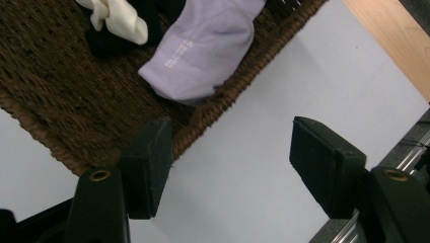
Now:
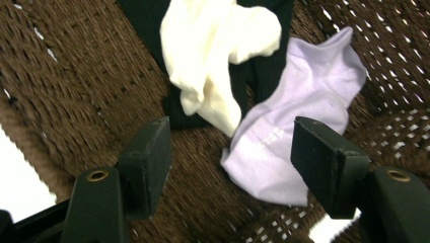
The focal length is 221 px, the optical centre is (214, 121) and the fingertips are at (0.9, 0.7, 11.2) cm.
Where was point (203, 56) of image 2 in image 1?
out of view
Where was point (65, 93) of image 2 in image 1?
out of view
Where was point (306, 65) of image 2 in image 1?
out of view
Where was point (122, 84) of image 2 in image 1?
[47, 27]
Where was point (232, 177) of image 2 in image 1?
[155, 87]
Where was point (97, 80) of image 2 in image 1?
[23, 25]
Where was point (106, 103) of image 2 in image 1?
[36, 46]
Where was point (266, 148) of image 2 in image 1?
[181, 59]
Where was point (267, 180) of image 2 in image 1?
[184, 85]
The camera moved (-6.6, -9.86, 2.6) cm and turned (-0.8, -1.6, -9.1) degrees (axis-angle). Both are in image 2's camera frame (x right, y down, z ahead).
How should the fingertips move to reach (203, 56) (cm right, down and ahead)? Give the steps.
In image 1: out of view, so can't triangulate
Depth ~ 16.4 cm
Right of the camera = (x - centre x) * depth / focal length = (203 - 214) * 16.4 / 221 = -0.8 cm
Down from the camera = (y - centre y) * depth / focal length = (56 - 121) * 16.4 / 221 = -4.8 cm
Offset = (right, down, depth) - fingertips = (-0.8, -4.8, 16.4) - (0.9, 0.7, 11.2) = (-1.7, -5.5, 5.2) cm
If I closed now, would that point be between the fingertips? no
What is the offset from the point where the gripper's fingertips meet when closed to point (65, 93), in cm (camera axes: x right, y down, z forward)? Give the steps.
In image 1: out of view, so can't triangulate
Depth ~ 17.9 cm
Right of the camera = (x - centre x) * depth / focal length = (65 - 214) * 17.9 / 221 = -12.1 cm
Down from the camera = (y - centre y) * depth / focal length = (93 - 121) * 17.9 / 221 = -2.3 cm
Offset = (right, down, depth) - fingertips = (-12.1, -2.3, 17.9) - (0.9, 0.7, 11.2) = (-13.0, -3.0, 6.7) cm
If I closed now, would that point be between the fingertips? no
